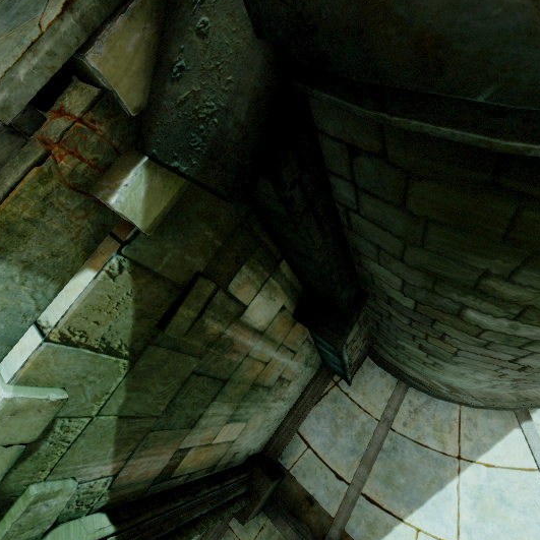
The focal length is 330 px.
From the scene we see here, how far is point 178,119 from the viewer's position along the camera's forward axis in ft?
5.35

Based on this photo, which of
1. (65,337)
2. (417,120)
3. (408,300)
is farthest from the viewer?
(408,300)

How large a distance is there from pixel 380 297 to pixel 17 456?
3.69 metres

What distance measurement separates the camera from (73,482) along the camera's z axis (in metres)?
2.82

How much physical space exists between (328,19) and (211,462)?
6.08 m

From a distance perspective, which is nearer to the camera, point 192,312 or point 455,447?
point 192,312

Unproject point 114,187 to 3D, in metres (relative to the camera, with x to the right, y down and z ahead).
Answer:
(-0.91, -0.48, 1.81)

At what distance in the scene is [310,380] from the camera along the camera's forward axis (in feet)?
26.3

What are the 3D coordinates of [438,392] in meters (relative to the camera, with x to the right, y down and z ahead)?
(3.55, 2.57, 7.30)

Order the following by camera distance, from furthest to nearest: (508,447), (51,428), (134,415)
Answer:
(508,447) → (134,415) → (51,428)

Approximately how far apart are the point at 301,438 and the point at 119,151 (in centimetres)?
772

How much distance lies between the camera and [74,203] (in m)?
1.85

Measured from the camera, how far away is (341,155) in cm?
197

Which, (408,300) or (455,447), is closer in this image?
(408,300)

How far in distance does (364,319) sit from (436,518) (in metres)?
4.32

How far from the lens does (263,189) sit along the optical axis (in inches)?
90.5

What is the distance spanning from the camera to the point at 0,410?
1.84 metres

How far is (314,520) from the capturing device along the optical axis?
718 cm

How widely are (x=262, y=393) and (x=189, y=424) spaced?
1.85m

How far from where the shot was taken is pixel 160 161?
175cm

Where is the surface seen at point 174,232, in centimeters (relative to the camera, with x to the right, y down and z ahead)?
(-71, -28, 235)

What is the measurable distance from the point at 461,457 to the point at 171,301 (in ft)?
23.2

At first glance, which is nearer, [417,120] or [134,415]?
[417,120]
